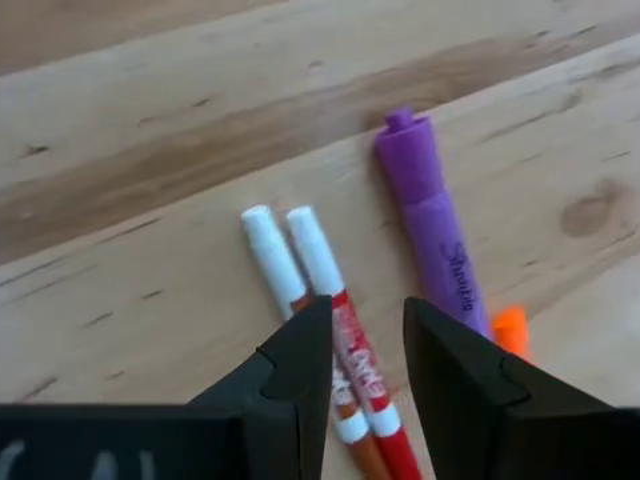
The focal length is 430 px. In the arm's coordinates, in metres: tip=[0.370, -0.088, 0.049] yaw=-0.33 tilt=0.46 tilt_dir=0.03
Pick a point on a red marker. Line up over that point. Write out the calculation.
Red marker: at (354, 348)
Where the gripper would land: (319, 282)
Gap right in the image: about 0.012 m
Gap up in the image: about -0.026 m
Image right, in the arm's axes = (cos(yaw), sin(yaw)) = (cos(-0.33), sin(-0.33)) = (0.946, -0.324)
Image up, in the arm's axes = (-sin(yaw), cos(yaw)) = (0.324, 0.946)
Move = gap right * image right + gap up * image up = 0.012 * (0.946, -0.324) + (-0.026) * (0.324, 0.946) = (0.003, -0.028) m
Goal = tip + move = (0.370, -0.088) + (0.003, -0.028) = (0.373, -0.116) m
Distance to move = sqrt(0.003^2 + (-0.028)^2) = 0.028 m
Lined up already (within 0.02 m)? 0.028 >= 0.02, so no
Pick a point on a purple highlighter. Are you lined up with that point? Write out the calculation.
Purple highlighter: at (404, 140)
Where the gripper would land: (319, 282)
Gap right in the image: about 0.026 m
Gap up in the image: about 0.045 m
Image right, in the arm's axes = (cos(yaw), sin(yaw)) = (cos(-0.33), sin(-0.33)) = (0.946, -0.324)
Image up, in the arm's axes = (-sin(yaw), cos(yaw)) = (0.324, 0.946)
Move = gap right * image right + gap up * image up = 0.026 * (0.946, -0.324) + 0.045 * (0.324, 0.946) = (0.039, 0.034) m
Goal = tip + move = (0.370, -0.088) + (0.039, 0.034) = (0.409, -0.054) m
Distance to move = sqrt(0.039^2 + 0.034^2) = 0.052 m
Lined up (within 0.02 m)? 0.052 >= 0.02, so no
